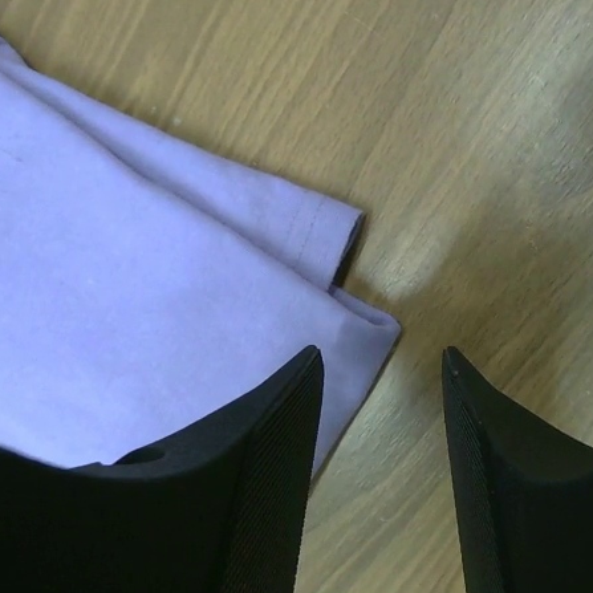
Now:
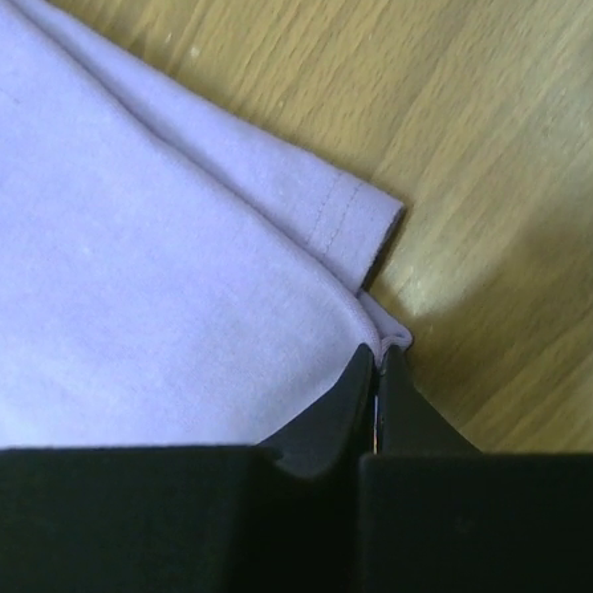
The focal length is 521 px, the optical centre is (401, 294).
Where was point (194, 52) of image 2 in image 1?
[176, 121]
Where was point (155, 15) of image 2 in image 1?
[141, 91]
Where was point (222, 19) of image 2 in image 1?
[200, 94]
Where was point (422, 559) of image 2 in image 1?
on the gripper
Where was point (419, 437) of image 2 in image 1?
on the gripper
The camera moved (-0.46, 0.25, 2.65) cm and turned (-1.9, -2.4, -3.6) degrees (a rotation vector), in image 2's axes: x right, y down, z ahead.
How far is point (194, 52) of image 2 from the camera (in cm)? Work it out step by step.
In image 1: (176, 121)
Lens distortion: small
With the camera's turn undone = (176, 121) rotated by (1.9, 2.4, 3.6) degrees = (211, 92)
Parallax in y = 92 - 52 = 40 px
Pixels from centre = 92 - 294 = -202 px
Depth = (focal length · move down - pixels from centre · move ahead) / parallax = (521 · 0.25 - (-202) · 2.65) / 40 = (130.25 - (-535.3)) / 40 = 665.55 / 40 = 16.6 cm
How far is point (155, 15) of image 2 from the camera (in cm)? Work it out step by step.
In image 1: (141, 91)
Lens distortion: small
With the camera's turn undone = (141, 91) rotated by (1.9, 2.4, 3.6) degrees = (178, 60)
Parallax in y = 60 - 15 = 45 px
Pixels from centre = 60 - 294 = -234 px
Depth = (focal length · move down - pixels from centre · move ahead) / parallax = (521 · 0.25 - (-234) · 2.65) / 45 = (130.25 - (-620.1)) / 45 = 750.35 / 45 = 16.7 cm
